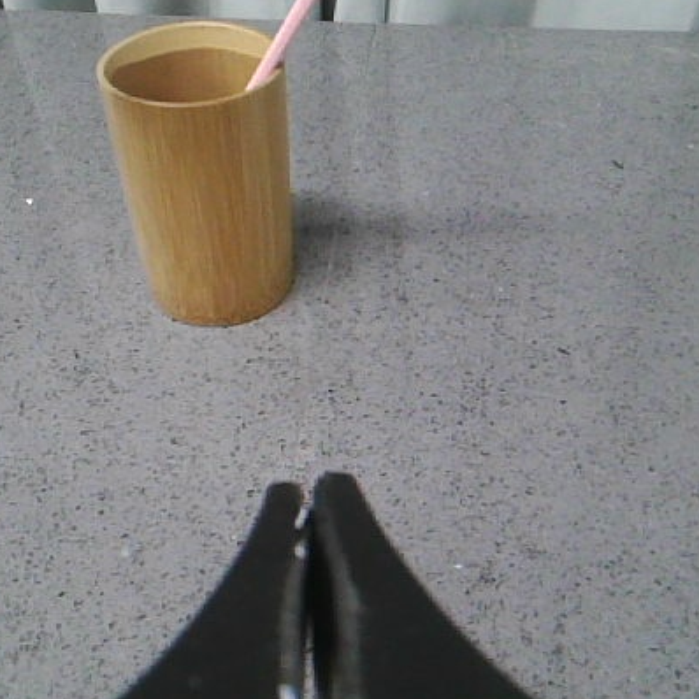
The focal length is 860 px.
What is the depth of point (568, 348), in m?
0.424
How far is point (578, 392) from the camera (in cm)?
40.3
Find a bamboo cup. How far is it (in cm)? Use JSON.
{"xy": [199, 143], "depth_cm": 36.3}
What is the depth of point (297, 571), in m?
0.088
